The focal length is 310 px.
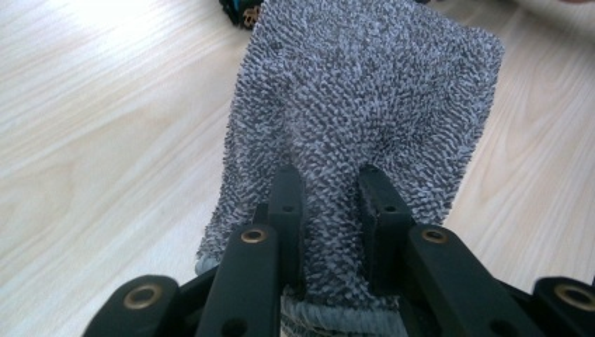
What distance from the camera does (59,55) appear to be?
7.34 inches

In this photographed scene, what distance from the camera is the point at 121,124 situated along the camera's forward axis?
0.569 ft

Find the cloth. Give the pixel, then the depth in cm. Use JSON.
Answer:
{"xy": [364, 120], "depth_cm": 9.7}

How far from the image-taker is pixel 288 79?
112mm

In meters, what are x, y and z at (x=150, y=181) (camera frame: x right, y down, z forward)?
(-0.078, 0.007, 0.162)

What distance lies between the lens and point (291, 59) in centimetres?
11.8

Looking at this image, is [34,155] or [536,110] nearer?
[34,155]

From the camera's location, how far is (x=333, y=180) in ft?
0.29

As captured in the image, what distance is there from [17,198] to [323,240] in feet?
0.53

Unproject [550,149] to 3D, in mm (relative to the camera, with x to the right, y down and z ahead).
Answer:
(177, -13, 211)

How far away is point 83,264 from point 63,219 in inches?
1.00

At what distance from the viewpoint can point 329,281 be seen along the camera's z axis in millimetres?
78

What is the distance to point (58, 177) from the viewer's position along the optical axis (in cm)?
15.6

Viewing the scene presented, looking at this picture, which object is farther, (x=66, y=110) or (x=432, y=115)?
(x=66, y=110)

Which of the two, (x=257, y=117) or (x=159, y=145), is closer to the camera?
(x=257, y=117)

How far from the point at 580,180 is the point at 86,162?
30.6 centimetres

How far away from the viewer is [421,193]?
9.0 cm

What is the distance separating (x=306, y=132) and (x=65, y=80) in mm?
169
